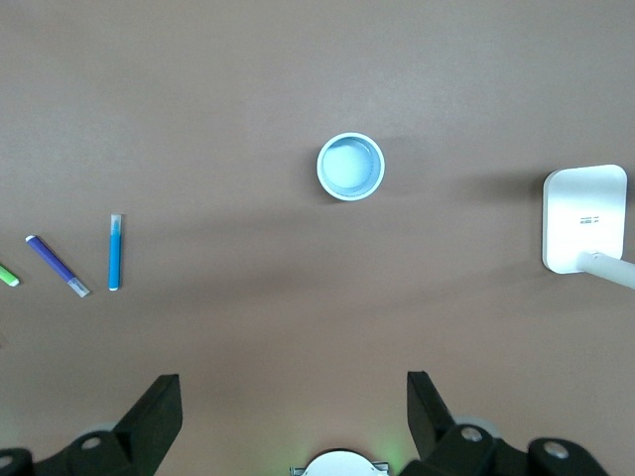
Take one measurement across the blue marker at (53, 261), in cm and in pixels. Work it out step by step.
True span ~ 13.3 cm
Edge pixels: (28, 236), (86, 294)
Apparent span = sqrt((86 - 28)**2 + (294 - 236)**2) = 82 px
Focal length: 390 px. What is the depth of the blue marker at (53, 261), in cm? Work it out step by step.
Depth = focal length * true span / apparent span = 390 * 13.3 / 82 = 63.3 cm
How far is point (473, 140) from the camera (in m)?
0.595
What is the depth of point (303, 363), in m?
0.684
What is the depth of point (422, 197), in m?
0.616
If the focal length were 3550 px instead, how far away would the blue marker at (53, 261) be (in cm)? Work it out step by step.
Depth = focal length * true span / apparent span = 3550 * 13.3 / 82 = 575.8 cm
